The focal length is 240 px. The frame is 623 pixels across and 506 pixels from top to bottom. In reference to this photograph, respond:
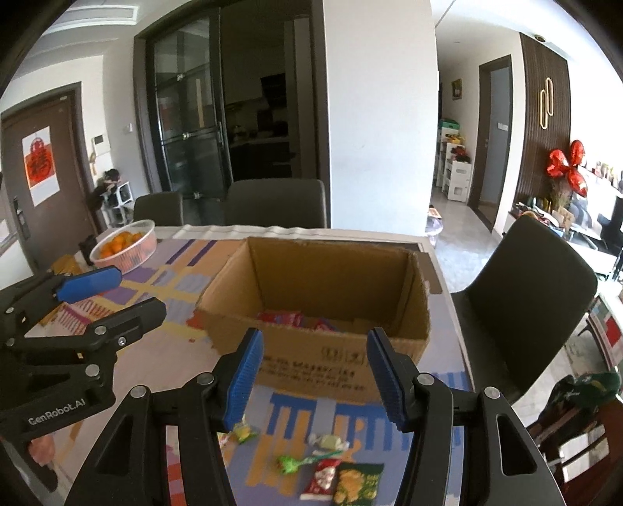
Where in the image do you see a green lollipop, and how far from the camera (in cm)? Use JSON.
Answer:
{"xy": [290, 463], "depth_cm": 19.7}

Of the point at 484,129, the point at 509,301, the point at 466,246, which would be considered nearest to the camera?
the point at 509,301

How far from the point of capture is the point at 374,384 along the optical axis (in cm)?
23.5

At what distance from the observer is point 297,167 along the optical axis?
1.552 meters

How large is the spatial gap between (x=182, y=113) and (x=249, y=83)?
81.17 inches

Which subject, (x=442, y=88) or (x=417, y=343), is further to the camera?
(x=442, y=88)

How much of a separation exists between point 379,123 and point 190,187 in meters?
1.521

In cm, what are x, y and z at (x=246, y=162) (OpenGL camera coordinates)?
(-103.3, 158.8, -327.4)

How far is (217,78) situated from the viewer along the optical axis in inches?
44.67

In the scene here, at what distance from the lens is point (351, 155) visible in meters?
1.227

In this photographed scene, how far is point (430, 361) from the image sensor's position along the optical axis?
12.51 inches

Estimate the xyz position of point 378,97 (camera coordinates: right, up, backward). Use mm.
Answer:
(333, 900, -997)

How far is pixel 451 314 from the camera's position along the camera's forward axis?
0.389 m

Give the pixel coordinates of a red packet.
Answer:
(322, 478)

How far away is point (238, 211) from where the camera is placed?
0.821 metres

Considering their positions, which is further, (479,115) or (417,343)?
(479,115)

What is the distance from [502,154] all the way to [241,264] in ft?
11.270

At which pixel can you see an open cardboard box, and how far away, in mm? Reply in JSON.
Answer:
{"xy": [311, 357], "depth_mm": 222}

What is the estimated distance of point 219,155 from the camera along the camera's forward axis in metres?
1.488

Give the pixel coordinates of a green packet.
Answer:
[358, 484]

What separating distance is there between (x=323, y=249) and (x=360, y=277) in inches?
2.61
